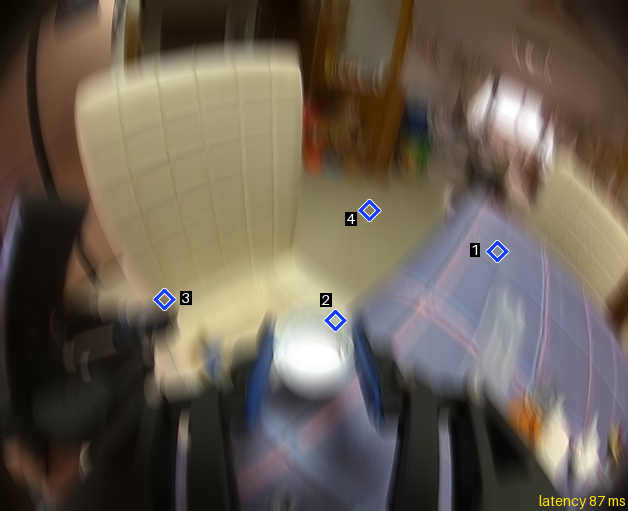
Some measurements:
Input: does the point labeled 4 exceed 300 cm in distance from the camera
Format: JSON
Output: {"value": false}
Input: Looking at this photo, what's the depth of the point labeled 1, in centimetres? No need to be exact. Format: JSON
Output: {"value_cm": 28}
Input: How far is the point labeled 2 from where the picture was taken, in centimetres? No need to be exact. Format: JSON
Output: {"value_cm": 12}
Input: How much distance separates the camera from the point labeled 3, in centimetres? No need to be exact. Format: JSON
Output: {"value_cm": 42}
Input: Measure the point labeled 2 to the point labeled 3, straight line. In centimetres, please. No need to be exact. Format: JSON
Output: {"value_cm": 43}
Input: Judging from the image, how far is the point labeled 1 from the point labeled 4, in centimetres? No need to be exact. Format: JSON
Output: {"value_cm": 150}
